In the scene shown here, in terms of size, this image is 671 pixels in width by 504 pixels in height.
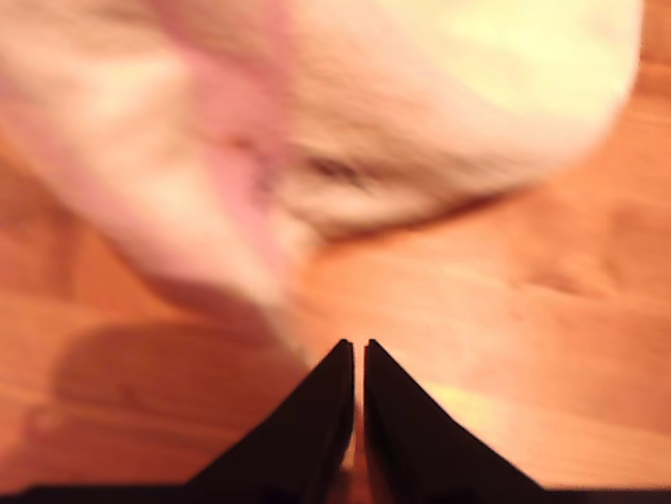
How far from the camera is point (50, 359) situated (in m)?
0.26

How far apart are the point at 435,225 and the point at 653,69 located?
0.13 m

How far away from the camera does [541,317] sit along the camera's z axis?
0.850ft

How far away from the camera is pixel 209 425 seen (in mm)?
255

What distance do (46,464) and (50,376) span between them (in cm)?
3.3

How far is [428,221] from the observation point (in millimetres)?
269

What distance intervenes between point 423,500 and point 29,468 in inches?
8.89

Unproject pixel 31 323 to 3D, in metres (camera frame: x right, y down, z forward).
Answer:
(-0.124, 0.029, 0.265)

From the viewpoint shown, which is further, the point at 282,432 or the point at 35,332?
the point at 35,332

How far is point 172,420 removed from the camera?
0.838ft

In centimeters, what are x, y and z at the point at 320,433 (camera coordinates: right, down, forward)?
(-0.2, 2.6, 9.2)

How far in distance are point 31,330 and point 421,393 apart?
210 mm

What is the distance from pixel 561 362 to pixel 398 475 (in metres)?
0.18

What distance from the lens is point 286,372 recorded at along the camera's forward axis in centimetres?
25.8

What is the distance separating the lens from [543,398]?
0.829 ft

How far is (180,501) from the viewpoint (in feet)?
0.19

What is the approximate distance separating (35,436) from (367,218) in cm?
15.7

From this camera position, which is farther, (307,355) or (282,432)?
(307,355)

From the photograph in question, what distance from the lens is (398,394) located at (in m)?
0.11

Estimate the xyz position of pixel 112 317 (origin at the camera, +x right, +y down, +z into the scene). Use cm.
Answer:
(-9.2, 2.7, 26.5)
